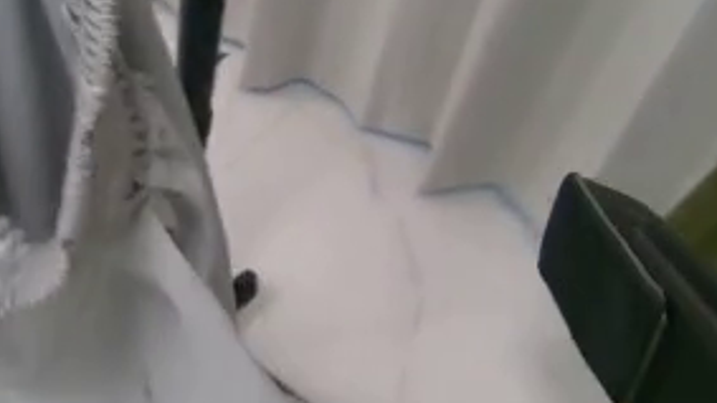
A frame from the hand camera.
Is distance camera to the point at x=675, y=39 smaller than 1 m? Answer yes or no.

no

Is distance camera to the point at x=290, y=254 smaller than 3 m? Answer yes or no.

yes

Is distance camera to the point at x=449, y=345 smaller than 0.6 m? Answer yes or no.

no

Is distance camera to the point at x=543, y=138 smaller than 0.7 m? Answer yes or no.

no

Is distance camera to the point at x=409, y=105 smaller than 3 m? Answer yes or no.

yes

